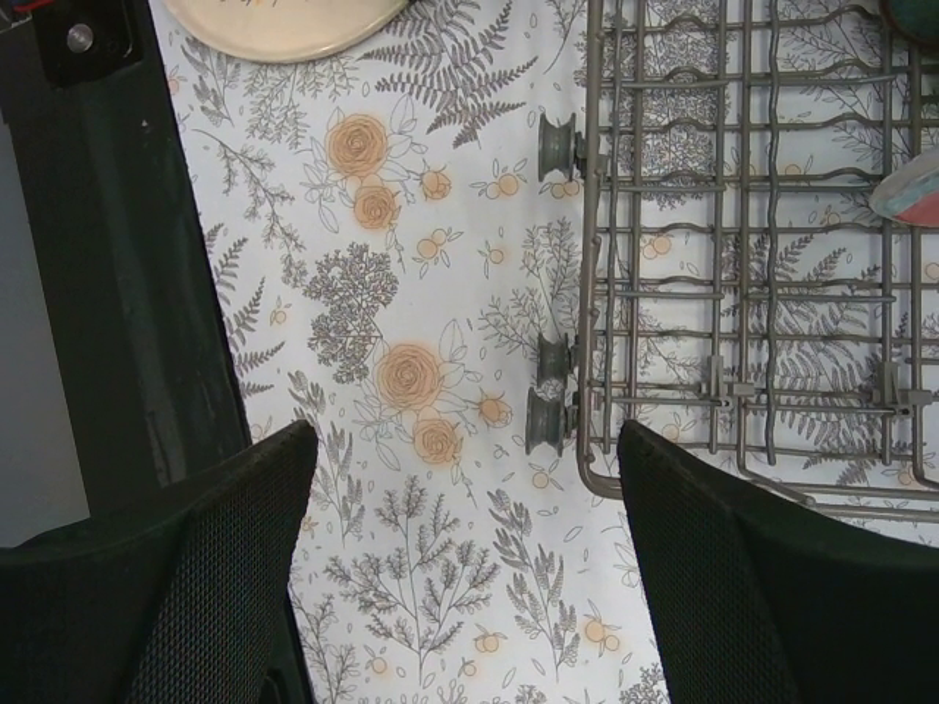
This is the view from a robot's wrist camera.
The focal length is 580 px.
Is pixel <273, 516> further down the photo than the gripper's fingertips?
yes
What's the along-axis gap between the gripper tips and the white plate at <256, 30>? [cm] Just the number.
32
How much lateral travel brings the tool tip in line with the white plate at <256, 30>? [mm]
left by 139
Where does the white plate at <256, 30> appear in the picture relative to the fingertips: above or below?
above
